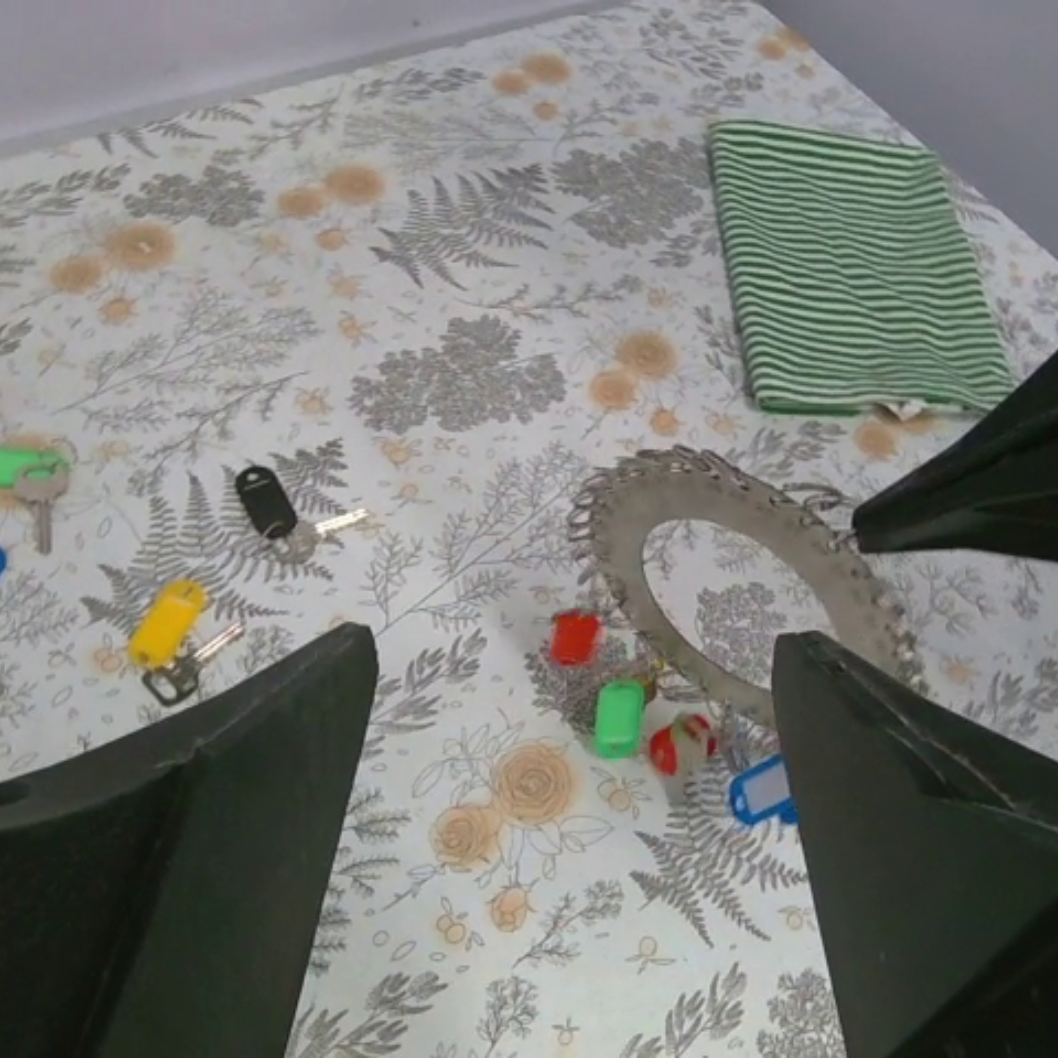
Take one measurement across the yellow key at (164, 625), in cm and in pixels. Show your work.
Physical span ≈ 4.8 cm
Edges: (140, 667), (191, 582)
Span in pixels = sqrt((191 - 140)^2 + (667 - 582)^2) = 99 px
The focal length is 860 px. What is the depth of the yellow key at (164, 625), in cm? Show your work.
Distance from the camera = focal length * physical span / span in pixels = 860 * 4.8 / 99 = 41.7 cm
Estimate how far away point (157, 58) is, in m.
0.585
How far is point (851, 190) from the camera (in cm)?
67.0
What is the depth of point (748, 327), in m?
0.576
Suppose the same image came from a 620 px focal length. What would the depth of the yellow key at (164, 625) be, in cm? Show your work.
Distance from the camera = focal length * physical span / span in pixels = 620 * 4.8 / 99 = 30.1 cm
